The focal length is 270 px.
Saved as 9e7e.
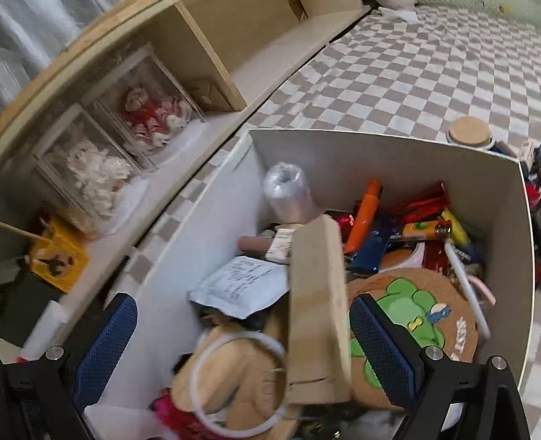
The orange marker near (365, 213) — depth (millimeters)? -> Maybe 235 millimeters.
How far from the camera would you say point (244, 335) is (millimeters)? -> Roughly 192 millimeters.
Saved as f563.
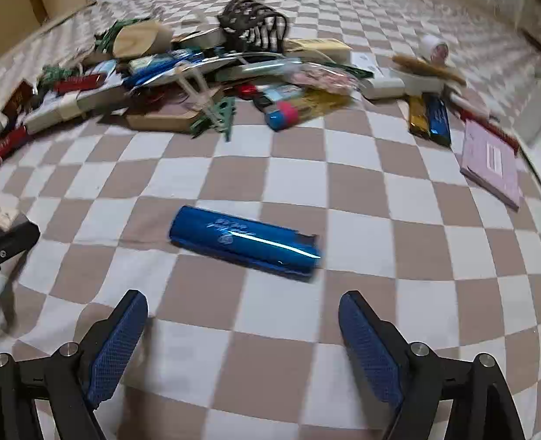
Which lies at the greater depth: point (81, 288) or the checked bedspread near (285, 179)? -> The farther one is the checked bedspread near (285, 179).
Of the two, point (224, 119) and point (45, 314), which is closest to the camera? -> Point (45, 314) is closest.
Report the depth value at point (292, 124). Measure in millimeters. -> 198 millimeters from the camera.
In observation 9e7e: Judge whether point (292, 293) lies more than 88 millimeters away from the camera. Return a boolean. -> true
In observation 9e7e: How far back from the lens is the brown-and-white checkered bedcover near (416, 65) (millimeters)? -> Around 446 millimeters.
